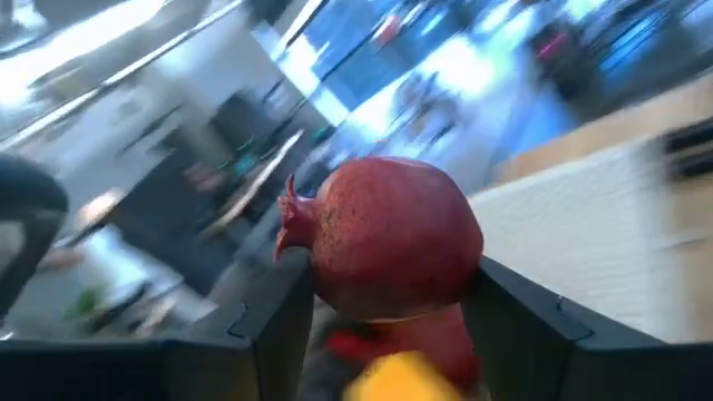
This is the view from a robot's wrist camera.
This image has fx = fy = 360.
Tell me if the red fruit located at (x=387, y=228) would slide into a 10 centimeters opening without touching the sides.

yes

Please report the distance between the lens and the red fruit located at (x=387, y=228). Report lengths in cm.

Maybe 8.6 centimeters.

